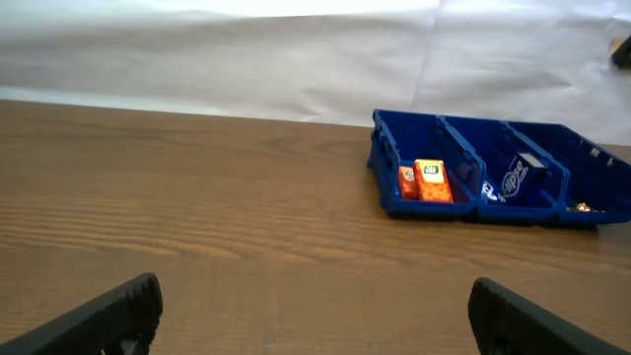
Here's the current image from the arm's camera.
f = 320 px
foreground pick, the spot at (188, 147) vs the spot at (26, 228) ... the spot at (26, 228)
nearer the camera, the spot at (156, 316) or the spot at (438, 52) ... the spot at (156, 316)
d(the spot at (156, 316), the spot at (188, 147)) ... 0.422 m
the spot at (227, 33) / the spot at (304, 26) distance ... 0.126 m
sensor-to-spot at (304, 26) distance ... 0.516 m
